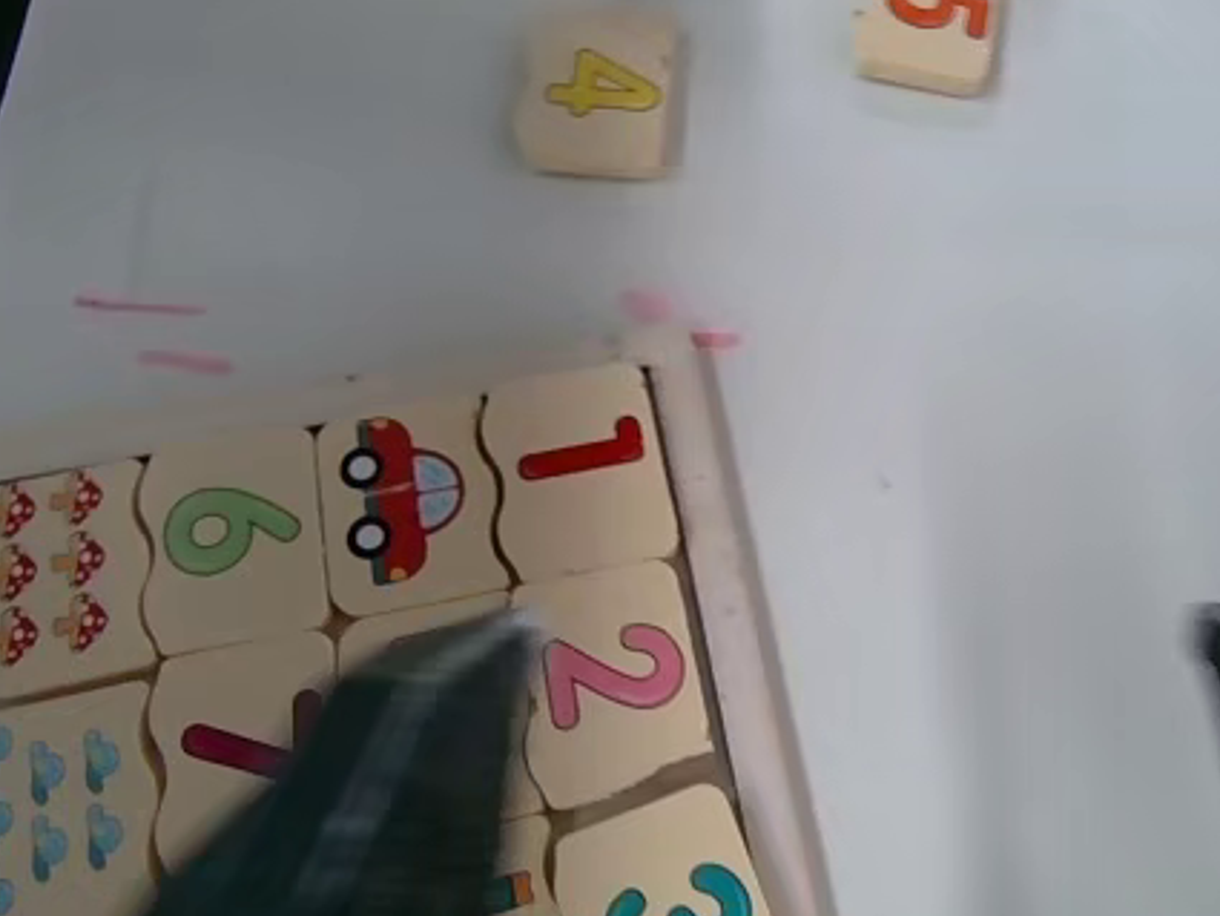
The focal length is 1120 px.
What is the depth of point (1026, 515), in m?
0.186
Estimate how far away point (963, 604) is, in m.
0.181
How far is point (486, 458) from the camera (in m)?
0.182
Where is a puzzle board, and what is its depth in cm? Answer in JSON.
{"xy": [156, 587], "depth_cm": 17.4}
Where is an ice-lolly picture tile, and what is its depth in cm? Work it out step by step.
Pixel: (569, 437)
Opposite edges: (504, 485), (662, 456)
Size in the image = √((662 − 504)² + (485 − 456)²) = 161 px
Actual size ≈ 2.6 cm
Depth = focal length × actual size / size in the image = 1120 × 2.6 / 161 = 18.1 cm
